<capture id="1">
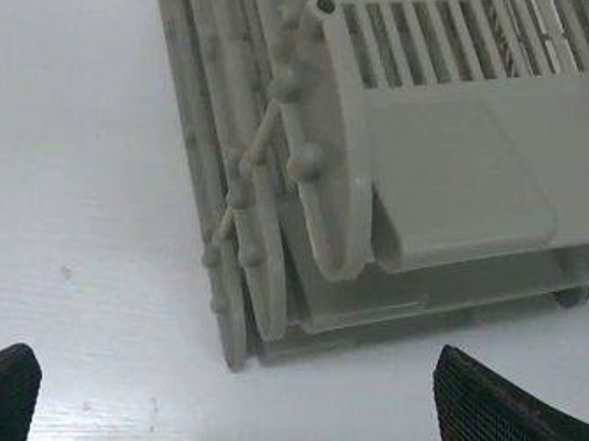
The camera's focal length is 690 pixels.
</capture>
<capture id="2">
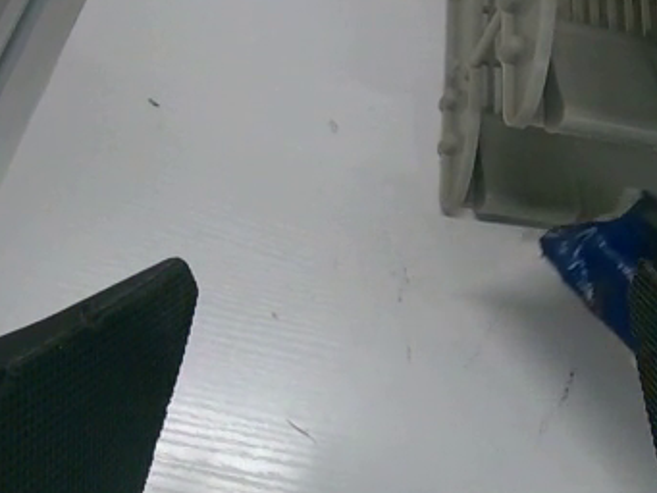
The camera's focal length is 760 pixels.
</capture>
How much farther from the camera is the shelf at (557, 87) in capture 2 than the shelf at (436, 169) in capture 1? 9.3 centimetres
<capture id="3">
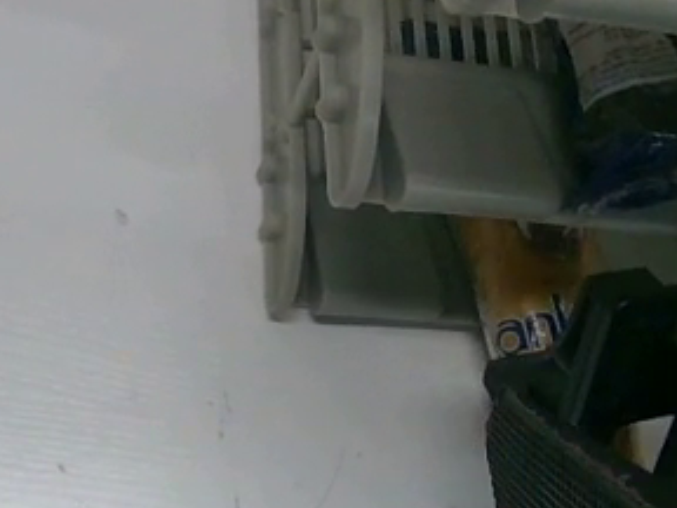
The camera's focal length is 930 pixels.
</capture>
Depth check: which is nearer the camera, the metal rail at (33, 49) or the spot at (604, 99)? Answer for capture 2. the spot at (604, 99)
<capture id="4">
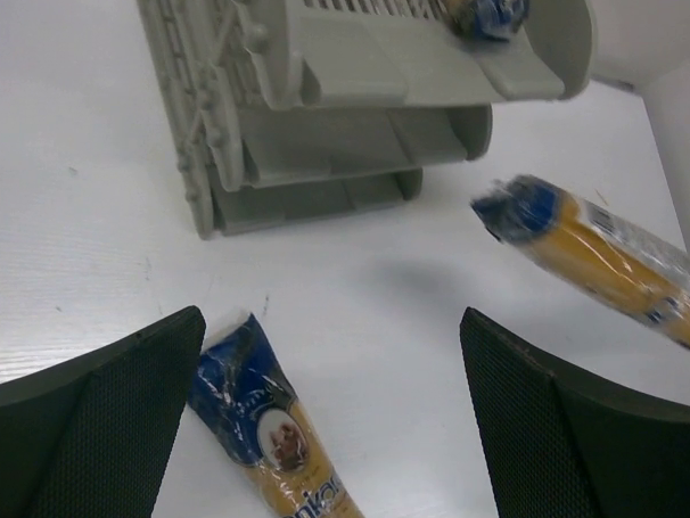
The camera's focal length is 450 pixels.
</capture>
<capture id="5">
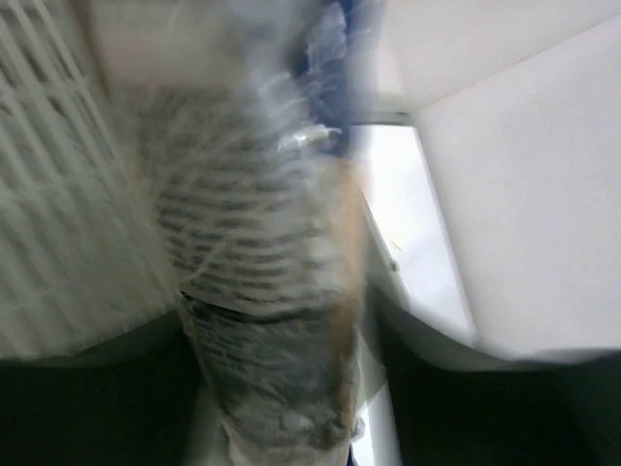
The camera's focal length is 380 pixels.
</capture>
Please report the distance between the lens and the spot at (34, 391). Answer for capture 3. 37.3 centimetres
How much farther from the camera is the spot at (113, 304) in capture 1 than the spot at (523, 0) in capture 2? 8.5 centimetres
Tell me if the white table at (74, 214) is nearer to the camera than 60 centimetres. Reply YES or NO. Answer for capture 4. YES
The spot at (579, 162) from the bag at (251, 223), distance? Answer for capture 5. 80.8 centimetres
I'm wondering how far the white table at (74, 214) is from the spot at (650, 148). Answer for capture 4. 95.0 centimetres
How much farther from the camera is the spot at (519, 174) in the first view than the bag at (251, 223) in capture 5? 17.0 centimetres
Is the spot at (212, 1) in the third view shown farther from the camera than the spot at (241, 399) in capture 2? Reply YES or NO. YES
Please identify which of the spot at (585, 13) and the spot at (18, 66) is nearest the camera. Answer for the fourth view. the spot at (585, 13)
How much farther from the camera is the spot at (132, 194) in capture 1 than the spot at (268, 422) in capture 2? 5.9 centimetres
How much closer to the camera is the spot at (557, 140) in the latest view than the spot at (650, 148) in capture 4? 13.4 centimetres
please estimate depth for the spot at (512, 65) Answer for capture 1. 27.8 centimetres
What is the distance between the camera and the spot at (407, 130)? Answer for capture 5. 85.3 centimetres
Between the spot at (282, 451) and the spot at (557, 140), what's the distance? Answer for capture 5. 80.8 centimetres
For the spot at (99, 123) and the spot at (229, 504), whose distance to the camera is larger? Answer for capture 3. the spot at (99, 123)
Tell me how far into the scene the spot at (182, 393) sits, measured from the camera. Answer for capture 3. 39.0 centimetres
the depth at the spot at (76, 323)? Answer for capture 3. 39.0 centimetres
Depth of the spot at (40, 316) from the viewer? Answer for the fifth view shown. 15.4 centimetres
